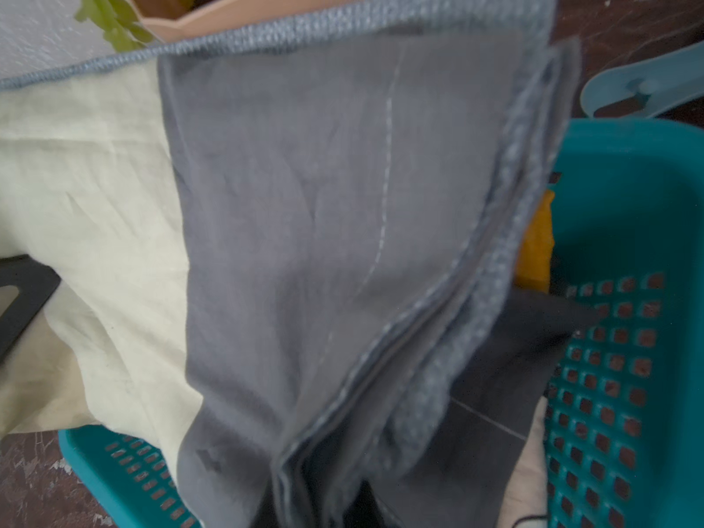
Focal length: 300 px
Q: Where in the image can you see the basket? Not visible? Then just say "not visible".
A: (643, 192)
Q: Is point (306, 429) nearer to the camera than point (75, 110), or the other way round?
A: Point (306, 429).
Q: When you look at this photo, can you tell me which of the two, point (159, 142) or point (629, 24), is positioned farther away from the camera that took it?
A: Point (629, 24).
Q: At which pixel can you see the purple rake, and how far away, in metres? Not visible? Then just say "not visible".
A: not visible
